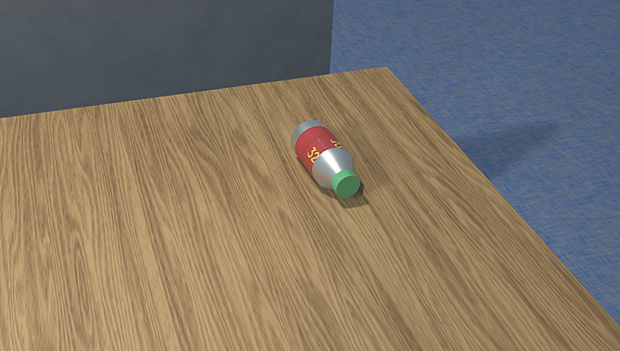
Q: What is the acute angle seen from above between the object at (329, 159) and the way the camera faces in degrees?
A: 25
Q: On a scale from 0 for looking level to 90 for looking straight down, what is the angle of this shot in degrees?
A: 36
